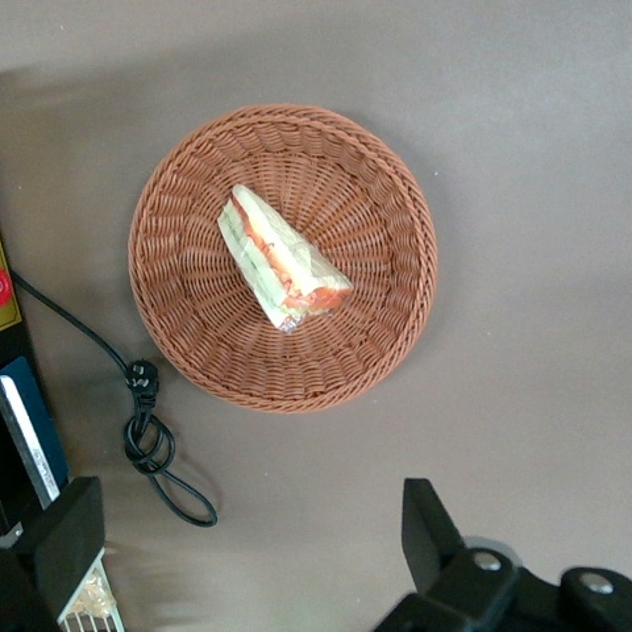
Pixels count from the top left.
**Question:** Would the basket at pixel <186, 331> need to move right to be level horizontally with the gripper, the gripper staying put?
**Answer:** yes

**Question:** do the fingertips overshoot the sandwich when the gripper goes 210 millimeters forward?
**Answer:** no

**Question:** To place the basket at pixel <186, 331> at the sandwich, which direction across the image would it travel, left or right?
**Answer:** right

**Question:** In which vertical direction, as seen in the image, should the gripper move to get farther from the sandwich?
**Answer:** down

